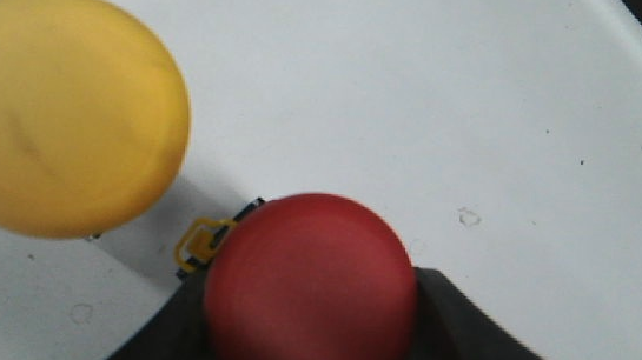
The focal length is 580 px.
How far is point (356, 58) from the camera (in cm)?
19.0
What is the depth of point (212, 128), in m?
0.17
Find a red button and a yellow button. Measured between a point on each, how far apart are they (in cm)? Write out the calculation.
Red button: at (311, 290), depth ≈ 10.1 cm
Yellow button: at (63, 102), depth ≈ 8.6 cm
Difference across the image ≈ 4.8 cm
Depth difference = 10.1 − 8.6 = 1.5 cm
Distance = √(difference across the image² + depth difference²) = √(4.8² + 1.5²) = 5.0 cm
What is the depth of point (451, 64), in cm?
20.4
